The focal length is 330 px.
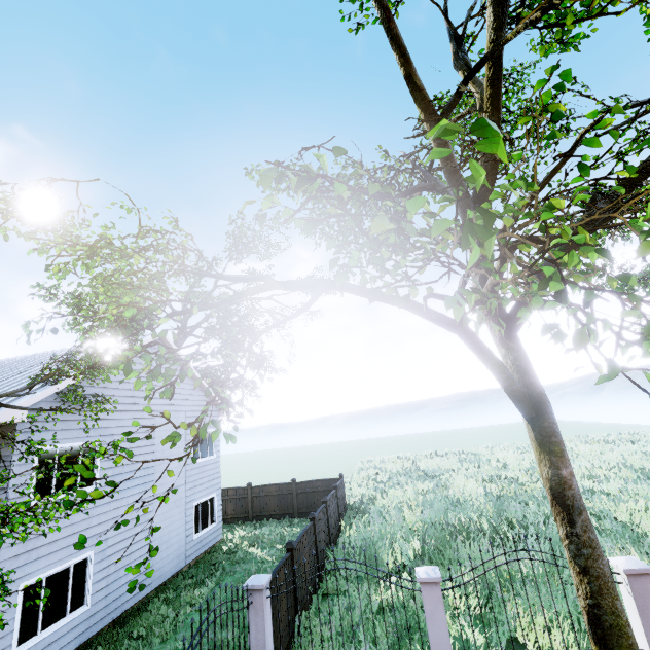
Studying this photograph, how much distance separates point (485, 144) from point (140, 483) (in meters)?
14.0

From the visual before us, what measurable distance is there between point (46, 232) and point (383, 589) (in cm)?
1189

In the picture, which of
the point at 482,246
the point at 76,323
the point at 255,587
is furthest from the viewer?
the point at 76,323

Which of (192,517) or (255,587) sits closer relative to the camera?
(255,587)

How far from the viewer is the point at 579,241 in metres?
2.09

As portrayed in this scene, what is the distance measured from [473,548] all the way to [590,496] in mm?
8740

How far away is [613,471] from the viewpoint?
19.5 meters

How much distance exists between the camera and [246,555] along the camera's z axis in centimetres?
1376

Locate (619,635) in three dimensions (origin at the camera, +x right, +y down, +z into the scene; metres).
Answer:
(4.13, 4.35, 4.61)

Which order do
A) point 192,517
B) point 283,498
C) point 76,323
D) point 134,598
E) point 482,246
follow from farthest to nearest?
point 76,323
point 283,498
point 192,517
point 134,598
point 482,246

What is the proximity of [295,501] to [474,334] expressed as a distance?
54.1 ft

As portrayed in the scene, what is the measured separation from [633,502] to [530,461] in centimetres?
1306

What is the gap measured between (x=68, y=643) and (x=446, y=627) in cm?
954

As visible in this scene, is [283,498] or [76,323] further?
[76,323]

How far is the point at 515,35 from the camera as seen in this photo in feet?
15.9

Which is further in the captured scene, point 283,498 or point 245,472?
point 245,472

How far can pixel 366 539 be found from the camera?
1278 centimetres

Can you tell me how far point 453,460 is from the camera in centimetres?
2821

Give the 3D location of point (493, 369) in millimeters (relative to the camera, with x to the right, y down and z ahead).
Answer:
(2956, 789, 5785)

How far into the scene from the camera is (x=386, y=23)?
17.5 ft

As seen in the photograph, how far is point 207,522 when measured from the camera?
49.5 ft

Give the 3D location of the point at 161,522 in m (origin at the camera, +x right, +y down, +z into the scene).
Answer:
(-6.07, 7.38, 12.26)

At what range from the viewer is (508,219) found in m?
2.67
